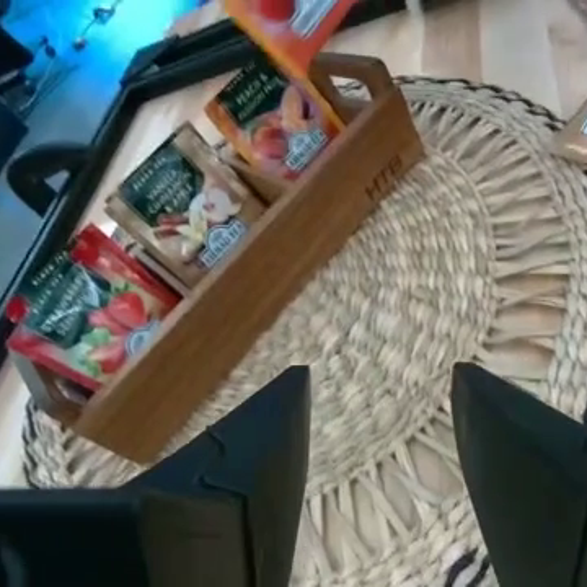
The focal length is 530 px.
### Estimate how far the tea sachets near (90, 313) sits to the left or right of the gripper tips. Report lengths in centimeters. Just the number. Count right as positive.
-13.9

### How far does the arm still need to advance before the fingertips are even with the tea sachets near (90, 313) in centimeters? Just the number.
16.0

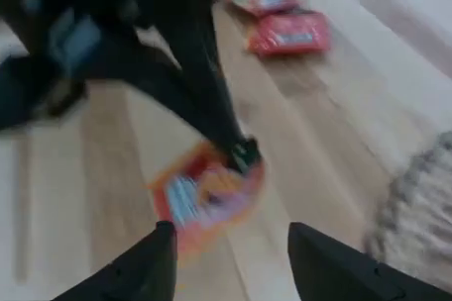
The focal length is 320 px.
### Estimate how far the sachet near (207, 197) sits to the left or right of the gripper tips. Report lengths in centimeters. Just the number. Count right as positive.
-0.8

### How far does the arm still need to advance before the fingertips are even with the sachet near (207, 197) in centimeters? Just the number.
4.3

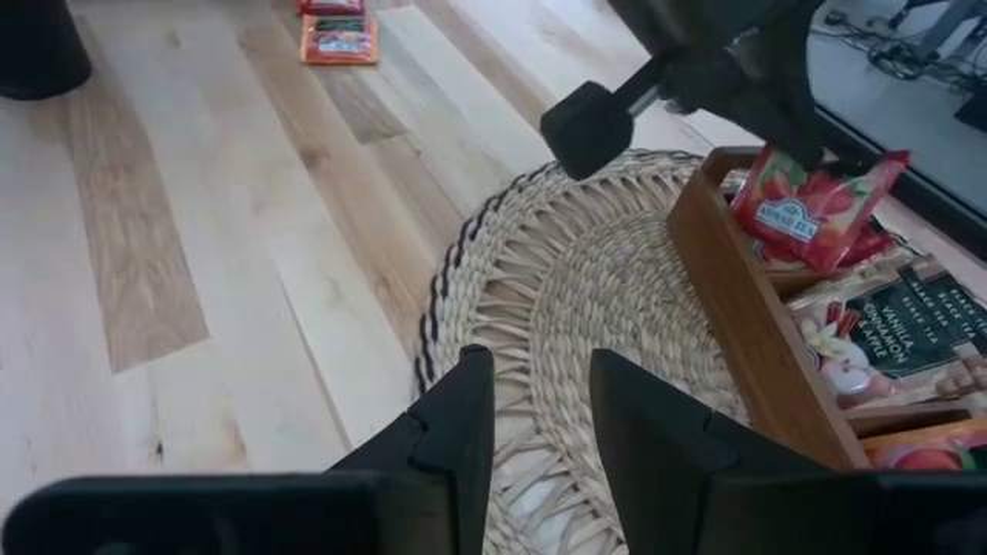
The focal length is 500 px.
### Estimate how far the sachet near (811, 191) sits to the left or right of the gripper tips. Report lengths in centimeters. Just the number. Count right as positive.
+15.6

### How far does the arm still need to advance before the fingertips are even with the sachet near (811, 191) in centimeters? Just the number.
16.7

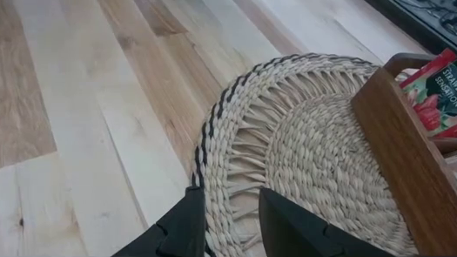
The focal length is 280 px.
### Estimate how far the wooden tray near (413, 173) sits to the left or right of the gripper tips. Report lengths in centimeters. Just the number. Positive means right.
+15.5

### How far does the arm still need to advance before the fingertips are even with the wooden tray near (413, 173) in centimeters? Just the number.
10.6

